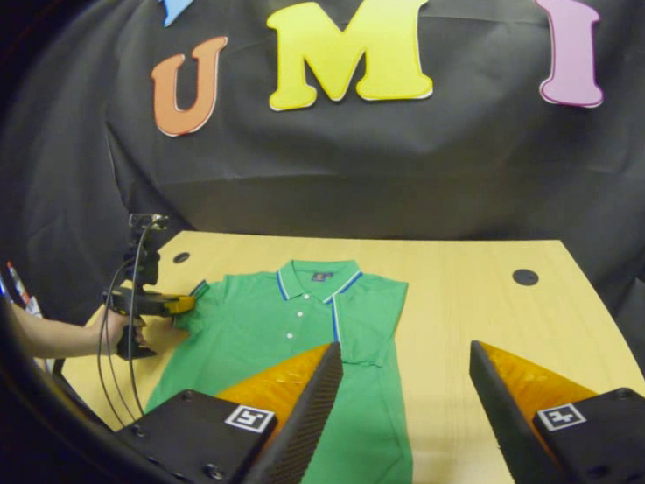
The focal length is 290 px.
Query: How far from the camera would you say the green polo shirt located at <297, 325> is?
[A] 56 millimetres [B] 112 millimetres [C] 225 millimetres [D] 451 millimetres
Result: D
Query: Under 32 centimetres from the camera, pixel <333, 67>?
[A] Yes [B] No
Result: B
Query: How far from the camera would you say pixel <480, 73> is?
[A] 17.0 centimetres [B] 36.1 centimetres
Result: B
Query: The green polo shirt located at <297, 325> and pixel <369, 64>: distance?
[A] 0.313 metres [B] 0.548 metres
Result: B
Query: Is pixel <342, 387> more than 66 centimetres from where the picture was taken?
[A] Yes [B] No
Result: B
